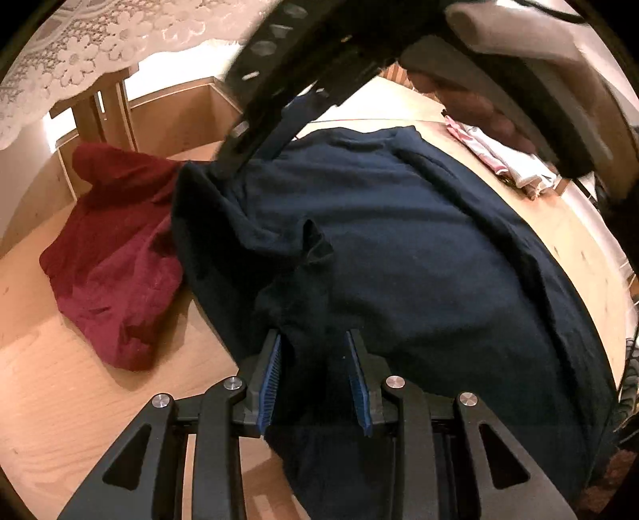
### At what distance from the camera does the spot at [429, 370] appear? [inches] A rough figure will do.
Around 6 in.

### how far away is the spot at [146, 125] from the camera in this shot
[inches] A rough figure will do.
21 in from the camera.

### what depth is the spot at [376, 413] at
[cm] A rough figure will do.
Approximately 6 cm.

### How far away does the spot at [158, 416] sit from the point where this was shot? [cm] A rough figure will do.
It's 5 cm away.

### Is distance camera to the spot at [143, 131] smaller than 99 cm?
yes

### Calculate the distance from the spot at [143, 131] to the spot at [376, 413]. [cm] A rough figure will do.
About 90 cm, straight-line.

